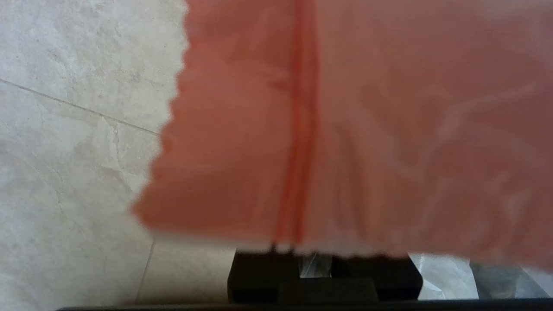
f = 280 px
If I'm looking through this camera, how far away is the point at column 74, row 39? Reply in plain English.
Maybe 316 mm.

Find the distance between the point at column 87, row 93 and the point at column 71, row 186. Reply in plain English.
Close to 150 mm.

Along the viewing direction, how far away is the point at column 17, row 133? Reply in plain English.
Roughly 366 mm.

